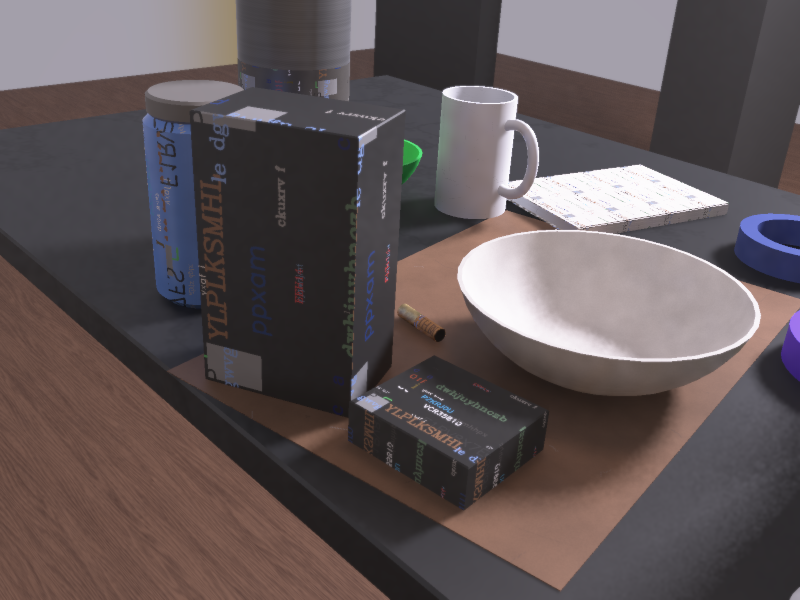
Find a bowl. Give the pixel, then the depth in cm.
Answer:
[606,310], 62.8 cm

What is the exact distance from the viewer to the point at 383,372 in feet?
1.789

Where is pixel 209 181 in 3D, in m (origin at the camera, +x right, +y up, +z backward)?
(-0.105, 0.066, -0.472)

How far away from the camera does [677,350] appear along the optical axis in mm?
581

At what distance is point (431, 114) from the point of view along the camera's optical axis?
1153mm

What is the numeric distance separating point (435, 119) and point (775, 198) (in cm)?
43.6

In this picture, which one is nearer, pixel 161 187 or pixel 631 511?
pixel 631 511

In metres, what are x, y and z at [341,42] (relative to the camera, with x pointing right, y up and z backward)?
(-0.044, 0.195, -0.646)

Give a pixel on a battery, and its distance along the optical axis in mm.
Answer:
(421, 322), 598 mm

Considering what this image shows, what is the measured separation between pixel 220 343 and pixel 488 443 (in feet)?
0.585

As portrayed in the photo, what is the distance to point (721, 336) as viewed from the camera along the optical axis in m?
0.559

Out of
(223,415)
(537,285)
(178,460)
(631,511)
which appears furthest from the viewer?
(178,460)

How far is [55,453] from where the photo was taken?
6.081 feet

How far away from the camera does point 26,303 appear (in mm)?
2459

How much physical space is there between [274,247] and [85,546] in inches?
52.94

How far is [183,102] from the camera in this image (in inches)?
21.69

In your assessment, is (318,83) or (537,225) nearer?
(318,83)

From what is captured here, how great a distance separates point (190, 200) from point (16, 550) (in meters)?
1.282

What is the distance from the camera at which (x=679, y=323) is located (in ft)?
1.963
